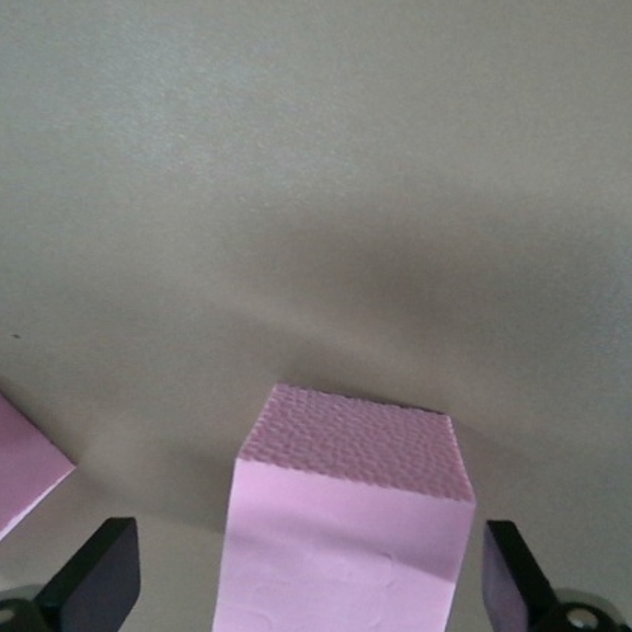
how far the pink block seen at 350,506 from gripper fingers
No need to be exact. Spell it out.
one inch

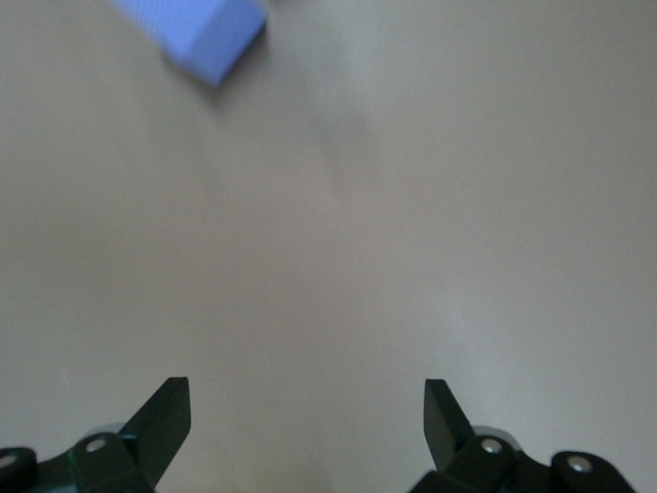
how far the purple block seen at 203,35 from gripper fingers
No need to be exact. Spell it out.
nine inches

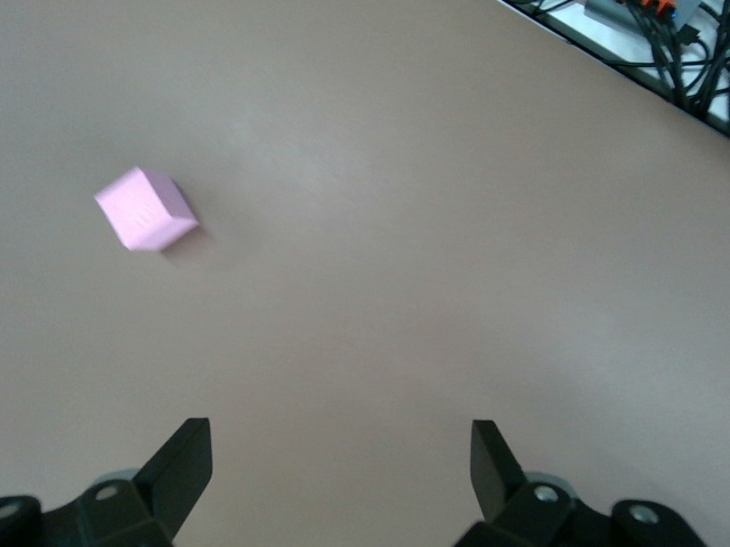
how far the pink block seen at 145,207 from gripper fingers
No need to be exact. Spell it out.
sixteen inches

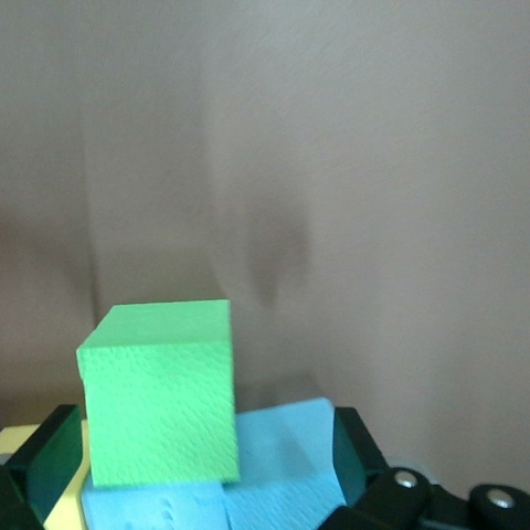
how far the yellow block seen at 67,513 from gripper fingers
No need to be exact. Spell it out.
three inches

